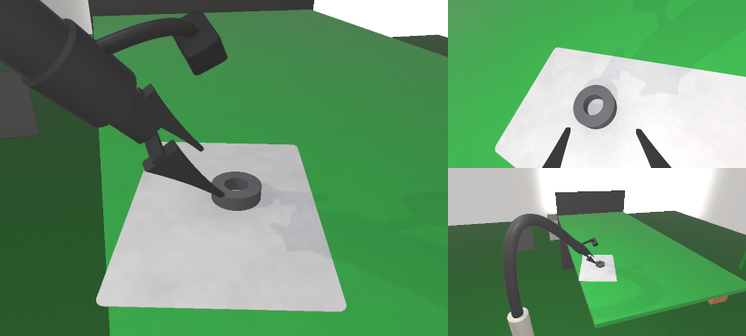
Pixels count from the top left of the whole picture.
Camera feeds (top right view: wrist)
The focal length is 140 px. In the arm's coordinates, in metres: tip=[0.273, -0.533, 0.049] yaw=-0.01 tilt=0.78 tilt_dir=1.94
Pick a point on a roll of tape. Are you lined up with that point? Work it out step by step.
Roll of tape: at (585, 102)
Going straight down, the gripper lands at: (615, 137)
Gap right in the picture ≈ -0.044 m
Gap up in the picture ≈ 0.051 m
Picture right, in the arm's axes = (cos(yaw), sin(yaw)) = (cos(-0.01), sin(-0.01)) = (1.000, -0.010)
Picture up, in the arm's axes = (-sin(yaw), cos(yaw)) = (0.010, 1.000)
Move = gap right * picture right + gap up * picture up = -0.044 * (1.000, -0.010) + 0.051 * (0.010, 1.000) = (-0.043, 0.051) m
Target = tip + move = (0.273, -0.533) + (-0.043, 0.051) = (0.230, -0.482) m
Length of the move = sqrt((-0.043)^2 + 0.051^2) = 0.067 m
Lined up (within 0.02 m)? 0.067 >= 0.02, so no
